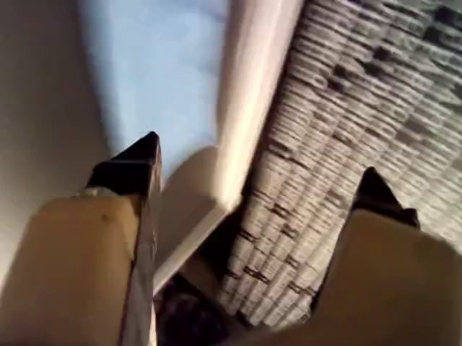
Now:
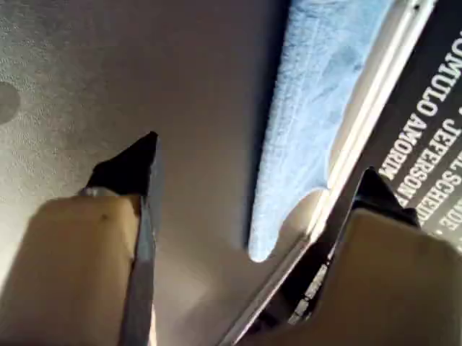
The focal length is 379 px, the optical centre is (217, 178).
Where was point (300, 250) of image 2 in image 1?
[216, 218]
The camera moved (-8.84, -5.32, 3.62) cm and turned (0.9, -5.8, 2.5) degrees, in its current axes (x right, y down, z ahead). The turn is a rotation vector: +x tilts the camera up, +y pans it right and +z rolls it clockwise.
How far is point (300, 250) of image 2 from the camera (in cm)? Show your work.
Match in image 1: (216, 218)
Lens distortion: small
With the camera's turn undone = (216, 218) rotated by (-0.9, 5.8, -2.5) degrees = (256, 223)
Disparity in x = 256 - 300 = -44 px
Pixels from centre = 256 - 217 = 39 px
Depth = (focal length * move right - pixels from centre * move ahead) / disparity = (379 * (-8.84) - 39 * 3.62) / (-44) = (-3350.36 - 141.18) / (-44) = -3491.54 / (-44) = 79.4 cm
